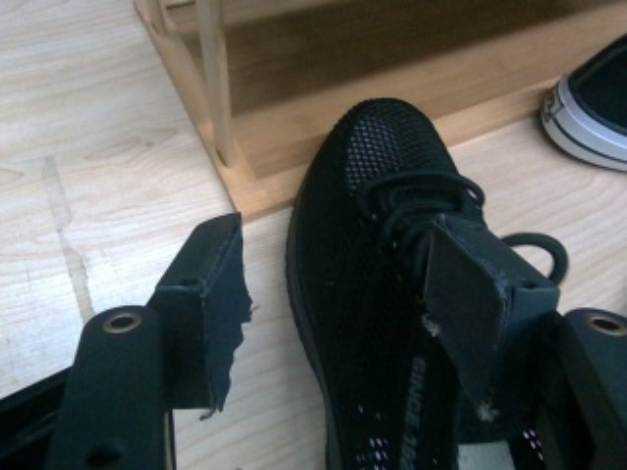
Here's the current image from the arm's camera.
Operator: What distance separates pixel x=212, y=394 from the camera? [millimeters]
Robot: 78 millimeters.
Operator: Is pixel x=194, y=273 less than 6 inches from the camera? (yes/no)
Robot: Yes.
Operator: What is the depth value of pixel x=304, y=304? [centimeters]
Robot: 20.9 centimeters.
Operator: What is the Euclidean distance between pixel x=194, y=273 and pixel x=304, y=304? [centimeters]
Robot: 13.4 centimeters.
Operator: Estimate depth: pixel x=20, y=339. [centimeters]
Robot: 21.2 centimeters.
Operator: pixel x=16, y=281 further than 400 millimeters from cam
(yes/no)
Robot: No.
